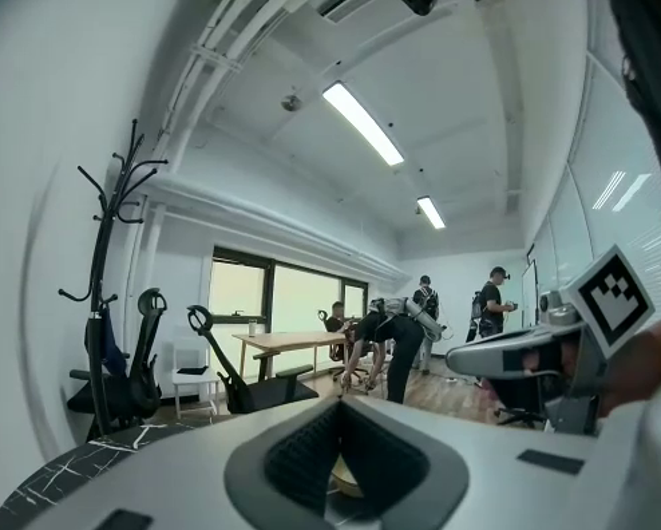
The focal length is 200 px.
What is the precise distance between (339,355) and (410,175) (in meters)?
3.039

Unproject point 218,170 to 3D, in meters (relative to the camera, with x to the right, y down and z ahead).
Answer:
(-1.261, -1.106, 2.085)

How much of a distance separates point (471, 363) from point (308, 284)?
3321 millimetres

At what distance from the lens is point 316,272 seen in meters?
3.568

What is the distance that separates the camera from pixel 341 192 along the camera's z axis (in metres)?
3.688

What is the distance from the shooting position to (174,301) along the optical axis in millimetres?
1695

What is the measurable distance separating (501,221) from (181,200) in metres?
5.416

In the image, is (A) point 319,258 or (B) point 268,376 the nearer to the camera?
(B) point 268,376

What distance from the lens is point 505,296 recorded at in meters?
3.291

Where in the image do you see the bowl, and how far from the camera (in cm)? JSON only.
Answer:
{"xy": [341, 475], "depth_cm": 25.8}

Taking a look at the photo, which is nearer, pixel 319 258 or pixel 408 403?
pixel 408 403

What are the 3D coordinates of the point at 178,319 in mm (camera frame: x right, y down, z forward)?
(-1520, 499, 1691)

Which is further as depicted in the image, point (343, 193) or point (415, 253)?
point (415, 253)

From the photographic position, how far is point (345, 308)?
13.296 ft

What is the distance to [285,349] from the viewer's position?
1.754 meters

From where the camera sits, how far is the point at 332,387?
2449 millimetres

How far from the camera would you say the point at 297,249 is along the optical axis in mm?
2994

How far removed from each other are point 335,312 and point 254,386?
6.524 ft
